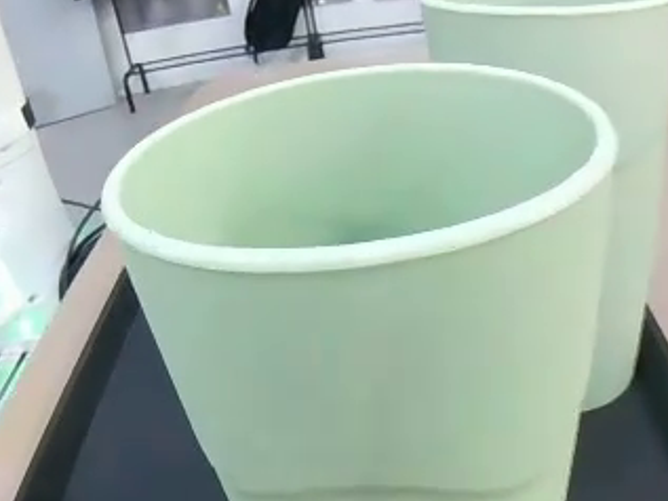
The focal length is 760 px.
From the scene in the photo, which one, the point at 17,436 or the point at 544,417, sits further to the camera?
the point at 17,436

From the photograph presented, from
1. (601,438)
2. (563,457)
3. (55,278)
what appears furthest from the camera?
(55,278)

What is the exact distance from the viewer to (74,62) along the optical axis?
3910 mm

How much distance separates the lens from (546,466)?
121mm

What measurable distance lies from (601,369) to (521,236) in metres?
0.201

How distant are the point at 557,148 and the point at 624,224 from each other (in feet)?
0.374

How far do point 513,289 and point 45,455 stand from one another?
9.80 inches

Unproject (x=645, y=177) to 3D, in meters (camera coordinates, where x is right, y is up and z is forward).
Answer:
(0.101, 0.026, 0.236)

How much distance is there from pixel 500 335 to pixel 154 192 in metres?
0.071

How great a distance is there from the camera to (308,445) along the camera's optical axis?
109 mm

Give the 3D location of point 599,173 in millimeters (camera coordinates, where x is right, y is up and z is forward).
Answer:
(37, 11, 102)

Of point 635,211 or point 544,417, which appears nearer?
point 544,417

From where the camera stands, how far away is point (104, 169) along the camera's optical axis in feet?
10.403

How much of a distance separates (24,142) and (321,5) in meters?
3.366

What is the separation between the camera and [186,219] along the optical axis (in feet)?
0.480

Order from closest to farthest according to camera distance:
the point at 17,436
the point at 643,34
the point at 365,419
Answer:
the point at 365,419
the point at 643,34
the point at 17,436

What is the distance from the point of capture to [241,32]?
3.874m

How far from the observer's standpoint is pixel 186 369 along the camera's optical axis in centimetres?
11.3

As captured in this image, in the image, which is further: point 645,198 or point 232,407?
point 645,198

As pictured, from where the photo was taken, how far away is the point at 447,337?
0.097 m

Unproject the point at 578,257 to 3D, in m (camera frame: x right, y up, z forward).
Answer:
(0.034, 0.000, 0.102)

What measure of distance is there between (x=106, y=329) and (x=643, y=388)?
10.00 inches

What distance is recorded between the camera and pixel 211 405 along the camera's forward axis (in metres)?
0.115
